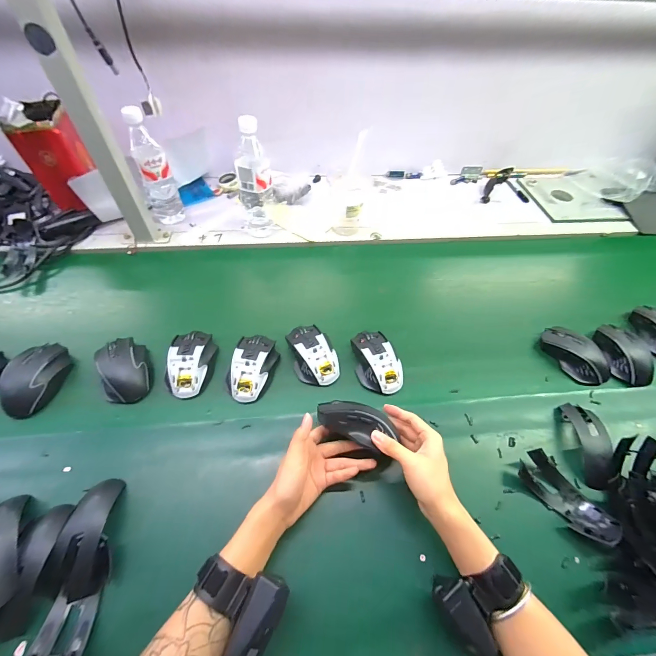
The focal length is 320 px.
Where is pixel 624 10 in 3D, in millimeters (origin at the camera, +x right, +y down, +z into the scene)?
(655, -701, 714)

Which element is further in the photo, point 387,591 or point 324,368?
point 324,368

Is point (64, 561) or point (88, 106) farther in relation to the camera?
point (88, 106)

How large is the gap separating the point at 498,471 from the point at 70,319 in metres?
0.764

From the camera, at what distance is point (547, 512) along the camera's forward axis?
1.365ft

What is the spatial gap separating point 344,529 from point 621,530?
0.328 metres

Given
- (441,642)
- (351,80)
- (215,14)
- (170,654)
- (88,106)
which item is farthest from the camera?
(351,80)

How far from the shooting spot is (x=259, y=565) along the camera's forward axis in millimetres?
351

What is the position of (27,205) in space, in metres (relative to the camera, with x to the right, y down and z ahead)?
(-0.701, -0.287, 0.753)

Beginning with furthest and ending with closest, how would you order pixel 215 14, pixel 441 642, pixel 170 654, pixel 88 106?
pixel 215 14 > pixel 88 106 > pixel 441 642 > pixel 170 654

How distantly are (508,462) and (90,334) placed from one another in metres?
0.742

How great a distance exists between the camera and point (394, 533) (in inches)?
15.89

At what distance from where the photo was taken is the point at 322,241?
0.731 metres

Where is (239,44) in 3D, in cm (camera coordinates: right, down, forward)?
(-18.4, -59.4, 67.6)

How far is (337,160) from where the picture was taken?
0.881m

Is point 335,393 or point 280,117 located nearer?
point 335,393

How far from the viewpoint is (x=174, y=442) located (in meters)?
0.474

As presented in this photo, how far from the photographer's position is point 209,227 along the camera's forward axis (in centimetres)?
74.7

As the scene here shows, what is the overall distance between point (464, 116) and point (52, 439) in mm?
1100

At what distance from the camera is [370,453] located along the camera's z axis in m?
0.428

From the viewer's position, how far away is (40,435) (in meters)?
0.466

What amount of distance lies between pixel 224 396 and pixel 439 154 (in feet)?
2.760

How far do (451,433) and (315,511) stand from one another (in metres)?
0.223
